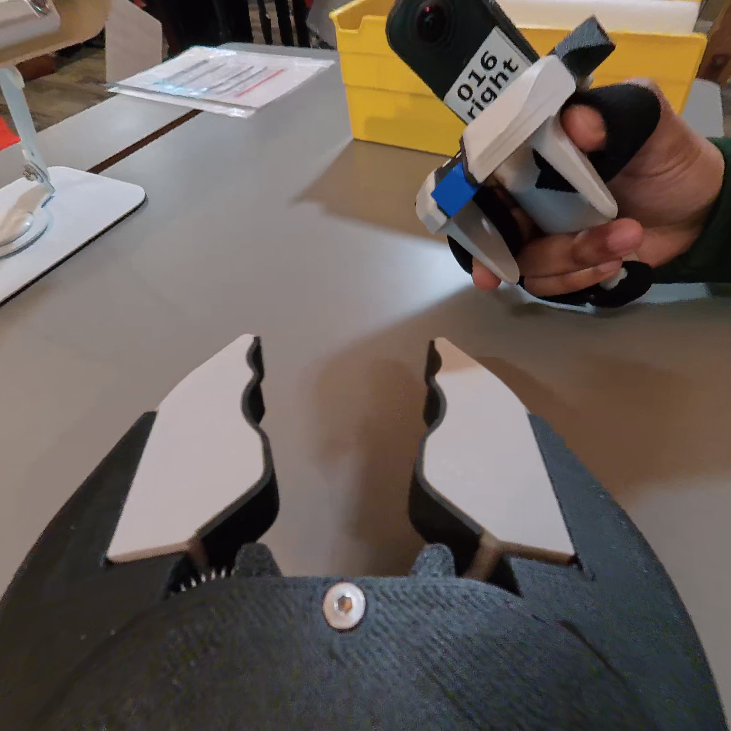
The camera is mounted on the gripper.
**Question:** how far apart the grey table at (249, 266) and pixel (596, 381)
Answer in a sentence.
**Answer:** The grey table at (249, 266) and pixel (596, 381) sit about 25.3 centimeters from each other.

**Question:** Can you tell how far the grey table at (249, 266) is from the camera? Answer in a sentence.
**Answer:** As far as I can tell, the grey table at (249, 266) is 27.7 centimeters from the camera.

**Question:** The sleeve at (222, 78) is how far from the camera? Answer in a sentence.
**Answer:** From where the picture was taken, the sleeve at (222, 78) is about 52.8 centimeters away.

**Question:** I want the depth gap: how far behind pixel (588, 191) is pixel (178, 65)? Answer in a sentence.
**Answer:** Along the viewing axis, pixel (178, 65) lies beyond pixel (588, 191) by 44.7 centimeters.

**Question:** whats closer to the camera pixel (389, 234) or pixel (596, 381)
Answer in a sentence.
**Answer:** Of pixel (389, 234) and pixel (596, 381), the one in front from the camera's view is pixel (596, 381).

